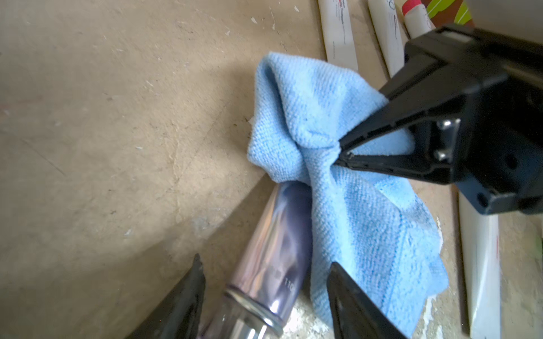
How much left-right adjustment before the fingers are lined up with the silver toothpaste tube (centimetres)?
The lateral offset of the silver toothpaste tube from the gripper fingertips is 0.6 centimeters to the right.
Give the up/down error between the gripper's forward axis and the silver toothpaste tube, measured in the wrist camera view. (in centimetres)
In the gripper's frame, the silver toothpaste tube sits relative to its pointing line, up or down, at 0.4 centimeters up.
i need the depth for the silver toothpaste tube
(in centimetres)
As far as I can tell, the silver toothpaste tube is 9.3 centimeters from the camera.
